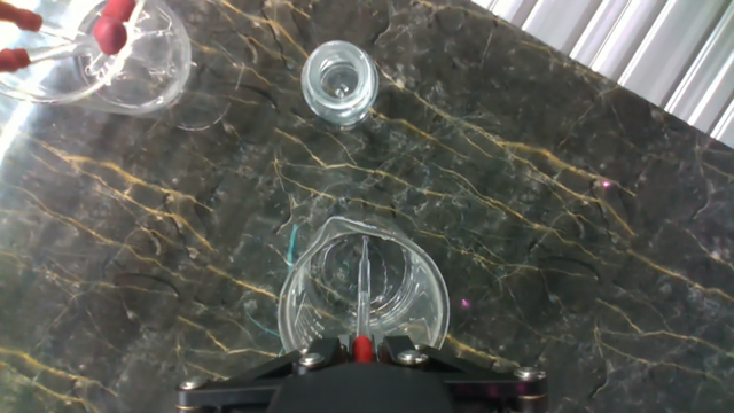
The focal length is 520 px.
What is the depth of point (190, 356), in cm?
36.5
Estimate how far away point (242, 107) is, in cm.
35.4
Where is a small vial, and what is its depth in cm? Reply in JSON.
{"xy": [340, 82], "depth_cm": 34.4}
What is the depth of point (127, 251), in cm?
35.9
